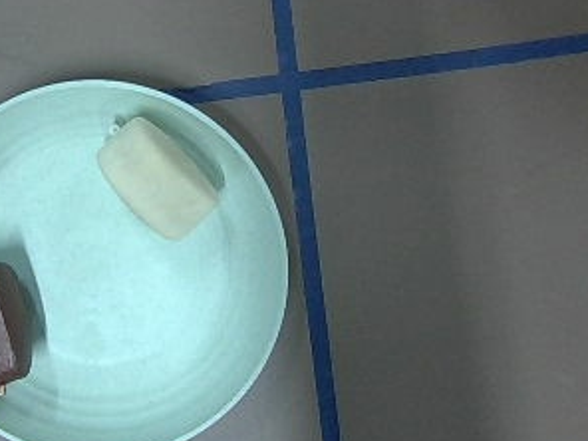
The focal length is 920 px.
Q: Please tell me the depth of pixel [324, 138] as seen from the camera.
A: roughly 19.6 inches
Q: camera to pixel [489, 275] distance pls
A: roughly 20.3 inches
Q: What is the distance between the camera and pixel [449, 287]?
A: roughly 20.3 inches
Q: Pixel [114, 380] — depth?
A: roughly 19.9 inches
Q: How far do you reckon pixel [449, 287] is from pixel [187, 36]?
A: roughly 7.7 inches
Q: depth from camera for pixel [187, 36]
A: roughly 19.0 inches
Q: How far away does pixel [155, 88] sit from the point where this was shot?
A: roughly 19.1 inches
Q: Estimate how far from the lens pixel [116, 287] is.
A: roughly 19.6 inches
